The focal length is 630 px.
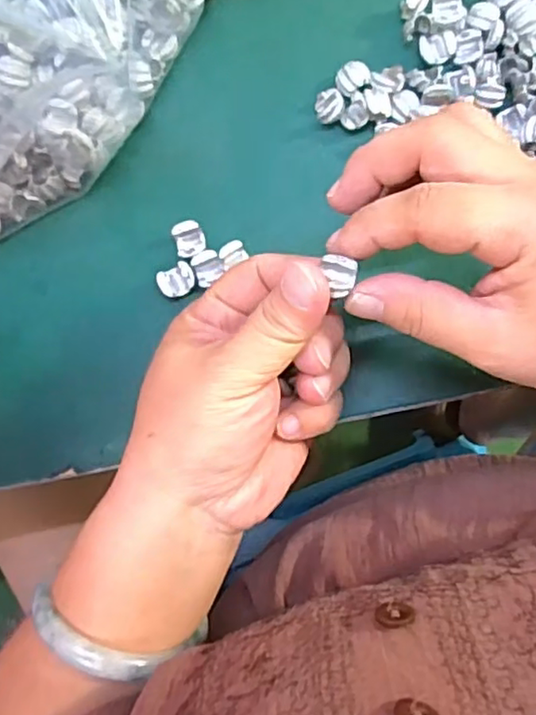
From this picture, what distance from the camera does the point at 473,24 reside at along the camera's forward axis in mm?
300

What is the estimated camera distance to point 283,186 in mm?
313

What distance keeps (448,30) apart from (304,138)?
86mm

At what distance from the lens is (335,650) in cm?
18.2

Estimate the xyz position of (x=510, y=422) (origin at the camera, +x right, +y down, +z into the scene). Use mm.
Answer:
(332, 89, 833)

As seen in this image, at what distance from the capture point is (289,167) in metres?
0.314

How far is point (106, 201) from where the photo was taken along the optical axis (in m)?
0.326

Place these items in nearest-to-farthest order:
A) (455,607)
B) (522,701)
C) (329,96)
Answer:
1. (522,701)
2. (455,607)
3. (329,96)

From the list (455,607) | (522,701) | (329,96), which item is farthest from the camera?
(329,96)

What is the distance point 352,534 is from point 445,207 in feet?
0.511

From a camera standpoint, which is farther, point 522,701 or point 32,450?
point 32,450

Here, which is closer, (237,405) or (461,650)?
(461,650)

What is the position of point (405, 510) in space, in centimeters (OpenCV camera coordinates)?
(6.2, 6.9, 27.7)

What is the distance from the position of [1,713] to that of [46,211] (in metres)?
0.223

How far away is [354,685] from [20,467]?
210 millimetres

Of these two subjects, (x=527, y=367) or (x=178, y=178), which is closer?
(x=527, y=367)

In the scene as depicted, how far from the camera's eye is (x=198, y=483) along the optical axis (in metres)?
0.222

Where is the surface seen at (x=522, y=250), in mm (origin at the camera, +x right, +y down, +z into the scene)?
(80, -34, 193)

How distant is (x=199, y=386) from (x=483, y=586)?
4.51 inches

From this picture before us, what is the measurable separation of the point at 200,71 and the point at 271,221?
0.087 meters

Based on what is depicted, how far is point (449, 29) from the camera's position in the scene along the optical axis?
30.2 centimetres

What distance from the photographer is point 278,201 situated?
12.33 inches

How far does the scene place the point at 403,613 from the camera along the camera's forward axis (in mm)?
189
